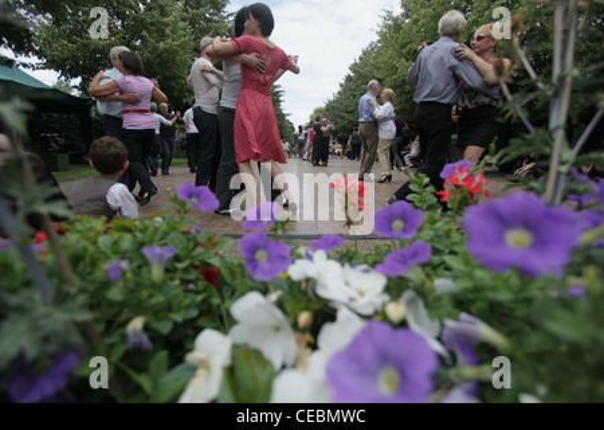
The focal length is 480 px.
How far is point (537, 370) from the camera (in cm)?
149.1
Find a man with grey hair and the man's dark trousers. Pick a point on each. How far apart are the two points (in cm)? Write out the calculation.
Man with grey hair: at (438, 97), depth ~ 429.2 cm
Man's dark trousers: at (431, 143), depth ~ 437.6 cm
Difference in the image plane ~ 39.9 cm
Depth difference = 437.6 - 429.2 = 8.4 cm
Total distance = sqrt(difference in the image plane**2 + depth difference**2) = sqrt(39.9**2 + 8.4**2) = 40.8 cm
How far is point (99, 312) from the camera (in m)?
1.625
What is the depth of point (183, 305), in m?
1.750
